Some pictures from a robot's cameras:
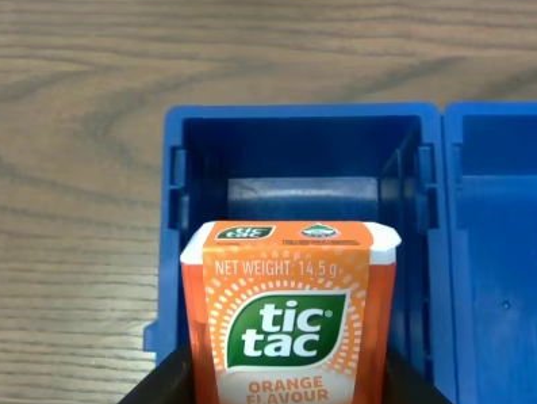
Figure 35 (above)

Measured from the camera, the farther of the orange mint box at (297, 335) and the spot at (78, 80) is the spot at (78, 80).
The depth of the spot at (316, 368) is 7.7 cm.
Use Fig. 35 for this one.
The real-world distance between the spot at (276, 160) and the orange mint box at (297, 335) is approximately 13.4 cm.
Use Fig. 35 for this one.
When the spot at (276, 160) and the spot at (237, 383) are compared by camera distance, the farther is the spot at (276, 160).
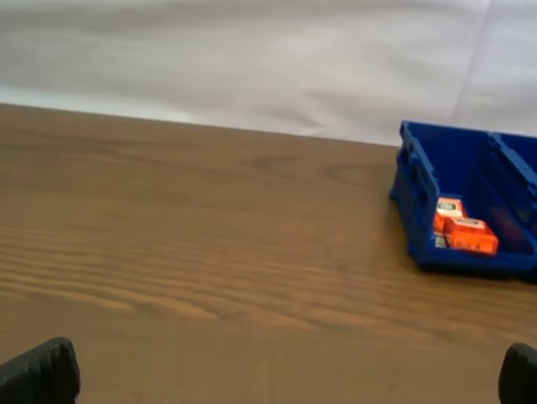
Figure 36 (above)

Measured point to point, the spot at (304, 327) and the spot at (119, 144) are 35.0 cm apart.
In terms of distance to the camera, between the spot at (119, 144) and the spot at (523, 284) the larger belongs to the spot at (119, 144).
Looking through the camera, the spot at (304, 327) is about 31.9 cm away.
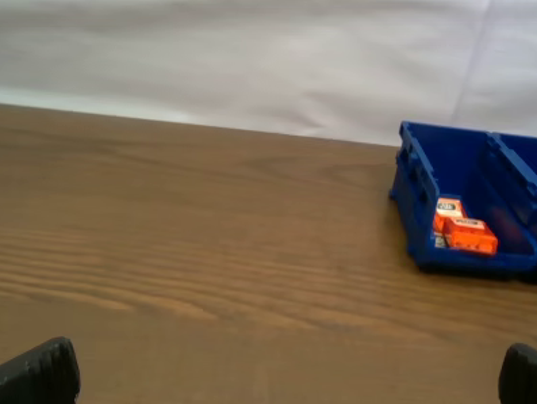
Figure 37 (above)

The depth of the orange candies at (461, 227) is 37.3 cm.
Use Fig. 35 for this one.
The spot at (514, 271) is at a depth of 21.5 cm.
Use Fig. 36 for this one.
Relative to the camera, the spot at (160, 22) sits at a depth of 55.9 cm.
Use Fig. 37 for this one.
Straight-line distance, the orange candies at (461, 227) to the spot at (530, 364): 31.6 cm.
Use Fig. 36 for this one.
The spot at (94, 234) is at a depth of 39.3 cm.
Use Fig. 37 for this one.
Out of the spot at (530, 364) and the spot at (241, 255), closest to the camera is the spot at (530, 364).
